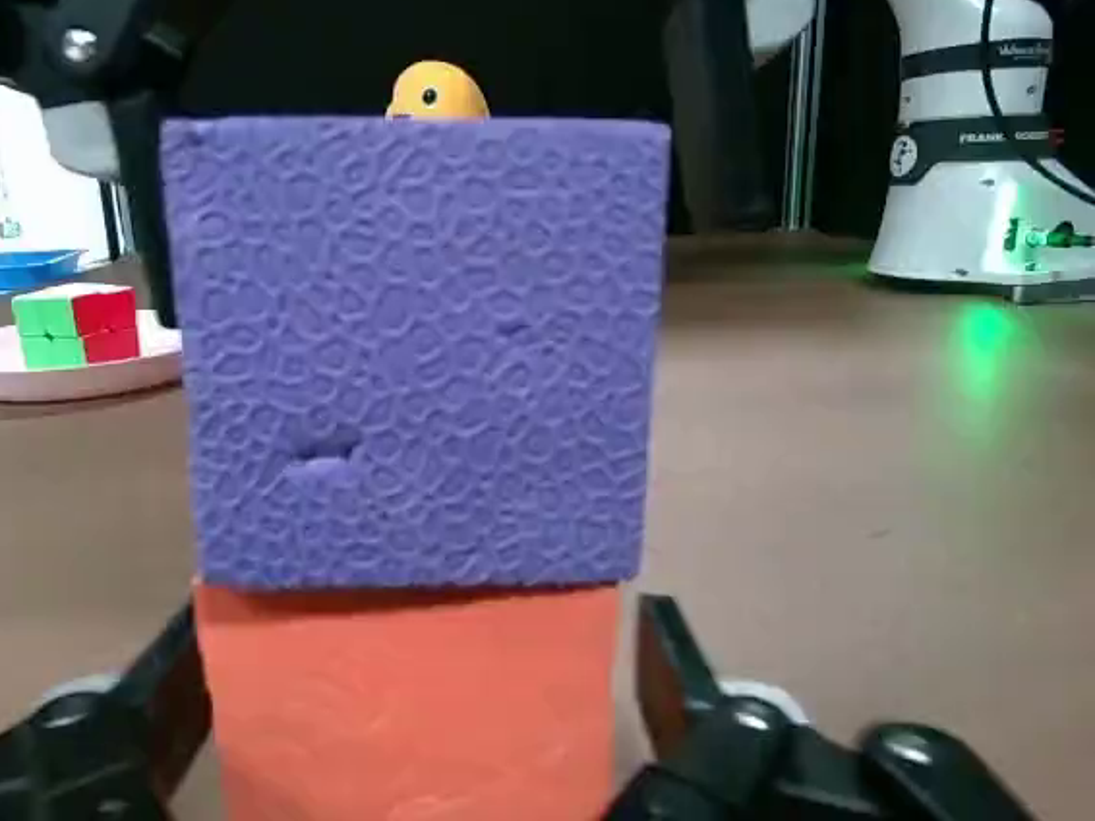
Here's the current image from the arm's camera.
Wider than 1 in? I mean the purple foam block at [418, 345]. Yes
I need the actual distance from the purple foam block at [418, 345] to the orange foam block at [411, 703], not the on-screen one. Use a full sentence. Measured in 3D, the distance from the purple foam block at [418, 345] to the orange foam block at [411, 703] is 2 in.
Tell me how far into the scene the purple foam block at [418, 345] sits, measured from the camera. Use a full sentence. From the lens, the purple foam block at [418, 345] is about 4 in away.
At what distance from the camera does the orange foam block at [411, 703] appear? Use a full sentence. The camera sees the orange foam block at [411, 703] at a depth of 4 in.
